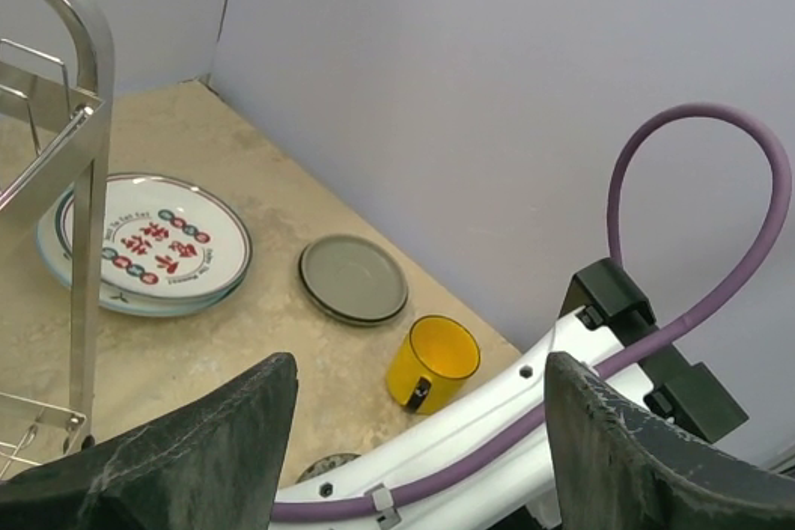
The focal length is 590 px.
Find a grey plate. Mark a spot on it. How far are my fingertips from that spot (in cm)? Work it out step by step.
Where the fingertips would meet: pixel (420, 365), depth ≈ 14.8 cm
Grey plate: pixel (350, 276), depth ≈ 77.6 cm
Forward = object depth - fingertip depth = 77.6 - 14.8 = 62.8 cm
Right of the fingertips ≈ -12.8 cm
Down from the fingertips ≈ -1.3 cm
Straight-line distance = sqrt(forward^2 + right^2 + down^2) = sqrt(62.8^2 + (-12.8)^2 + (-1.3)^2) = 64.1 cm
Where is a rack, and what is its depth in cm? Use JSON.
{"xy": [70, 110], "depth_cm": 26.9}
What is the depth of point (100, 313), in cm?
59.9
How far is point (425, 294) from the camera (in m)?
0.84
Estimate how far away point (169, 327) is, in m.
0.62
